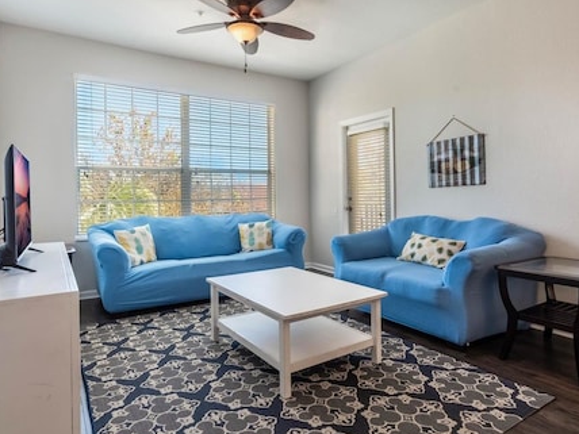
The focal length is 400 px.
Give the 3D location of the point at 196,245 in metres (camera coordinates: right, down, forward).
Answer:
(-1.03, 0.31, 4.65)

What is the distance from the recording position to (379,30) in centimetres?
395

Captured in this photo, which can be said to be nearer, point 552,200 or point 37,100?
point 552,200

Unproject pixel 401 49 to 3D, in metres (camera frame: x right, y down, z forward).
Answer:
(1.25, -1.87, 4.21)

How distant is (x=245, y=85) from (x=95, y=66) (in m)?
1.77

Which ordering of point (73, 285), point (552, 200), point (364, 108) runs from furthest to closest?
point (364, 108) → point (552, 200) → point (73, 285)

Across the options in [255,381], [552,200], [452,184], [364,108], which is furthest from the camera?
[364,108]

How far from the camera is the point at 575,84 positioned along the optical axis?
8.87 feet

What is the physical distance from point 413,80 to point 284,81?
85.3 inches

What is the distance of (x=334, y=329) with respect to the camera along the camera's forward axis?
270 cm

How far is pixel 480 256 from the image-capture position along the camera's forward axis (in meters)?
2.59

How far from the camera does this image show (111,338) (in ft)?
10.6

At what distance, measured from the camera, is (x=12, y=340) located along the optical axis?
4.53 ft

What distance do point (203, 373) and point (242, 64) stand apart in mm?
3938

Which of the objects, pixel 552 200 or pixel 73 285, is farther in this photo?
pixel 552 200

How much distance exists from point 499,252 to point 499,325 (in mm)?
562

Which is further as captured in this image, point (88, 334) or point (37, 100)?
point (37, 100)

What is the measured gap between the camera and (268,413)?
2.05 m

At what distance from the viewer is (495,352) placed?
8.61ft

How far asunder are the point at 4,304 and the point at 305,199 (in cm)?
470

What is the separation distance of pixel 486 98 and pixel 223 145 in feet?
10.8

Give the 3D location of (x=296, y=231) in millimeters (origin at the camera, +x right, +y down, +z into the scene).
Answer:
(108, 164, 4623)

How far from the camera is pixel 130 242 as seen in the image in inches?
163
